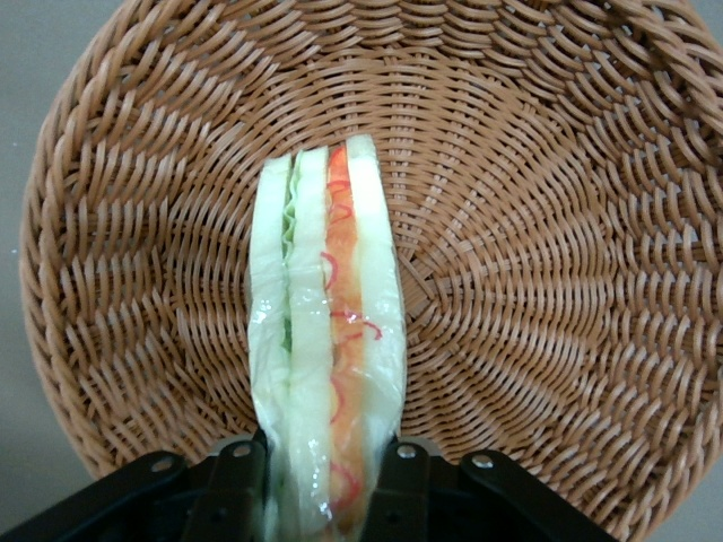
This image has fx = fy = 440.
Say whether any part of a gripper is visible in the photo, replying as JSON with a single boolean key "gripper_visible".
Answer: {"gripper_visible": true}
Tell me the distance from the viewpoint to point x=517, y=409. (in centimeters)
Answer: About 22.2 cm
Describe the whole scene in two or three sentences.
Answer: A round, brown woven basket sits on a plain grey surface and is seen from above. A sandwich in clear plastic wrap, with white bread and green and orange fillings, is between two black gripper fingers at the bottom of the view. Nothing else is visible in the basket.
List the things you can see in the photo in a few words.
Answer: Wrapped sandwich, woven basket, black gripper fingers, grey surface
